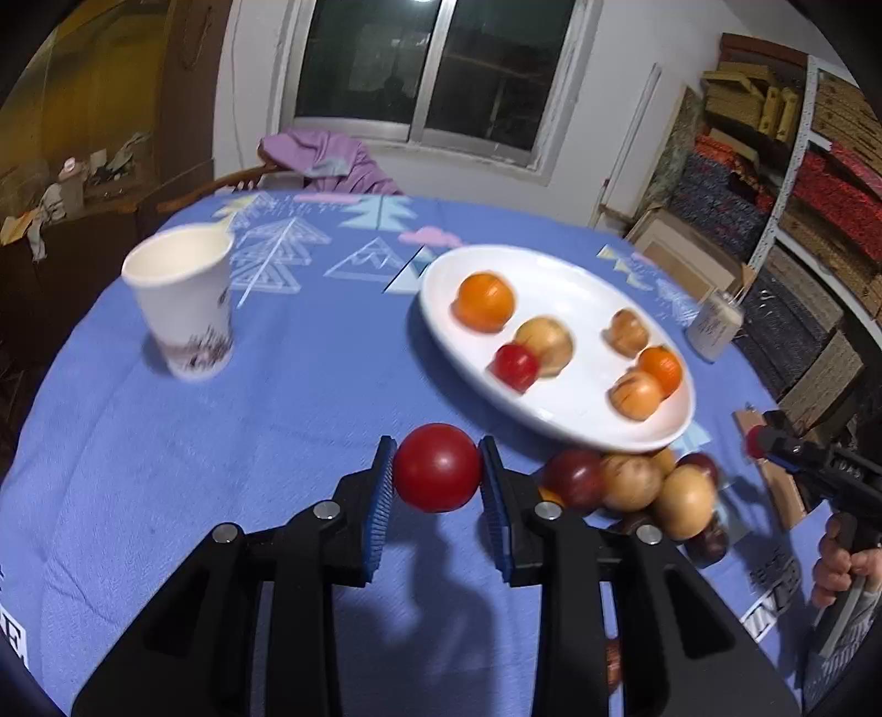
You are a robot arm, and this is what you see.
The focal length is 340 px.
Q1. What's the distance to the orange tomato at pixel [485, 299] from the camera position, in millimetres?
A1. 247

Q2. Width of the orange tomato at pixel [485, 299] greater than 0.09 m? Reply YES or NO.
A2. NO.

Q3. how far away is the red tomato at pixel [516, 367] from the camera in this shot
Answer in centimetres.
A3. 20.8

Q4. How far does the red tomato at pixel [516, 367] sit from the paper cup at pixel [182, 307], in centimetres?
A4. 20.0

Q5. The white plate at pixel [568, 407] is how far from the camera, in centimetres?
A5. 22.5

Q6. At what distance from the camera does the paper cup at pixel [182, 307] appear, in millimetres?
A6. 143

